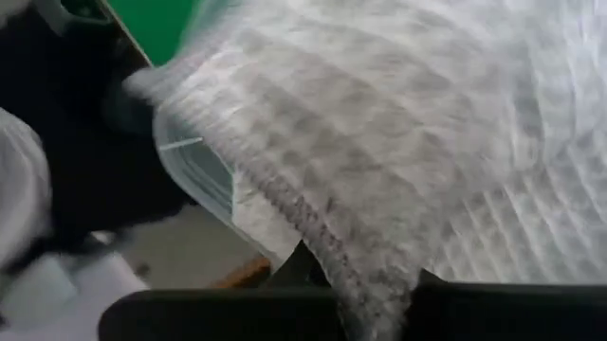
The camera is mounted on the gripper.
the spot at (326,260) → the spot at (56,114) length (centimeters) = 71.4
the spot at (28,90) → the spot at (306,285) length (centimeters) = 75.0
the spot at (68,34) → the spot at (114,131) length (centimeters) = 34.2
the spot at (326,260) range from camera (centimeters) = 7.1
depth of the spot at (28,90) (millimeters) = 573
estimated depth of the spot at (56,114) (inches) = 23.0
